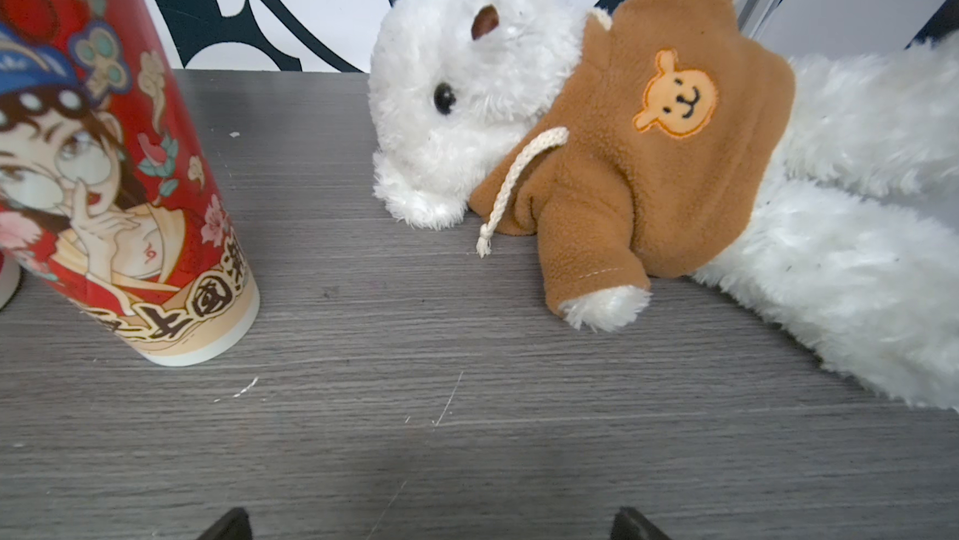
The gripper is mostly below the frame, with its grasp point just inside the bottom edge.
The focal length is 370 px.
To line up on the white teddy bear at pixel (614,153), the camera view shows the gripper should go up.
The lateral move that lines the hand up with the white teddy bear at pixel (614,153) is 0.079m right.
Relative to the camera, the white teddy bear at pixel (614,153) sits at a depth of 0.168m.
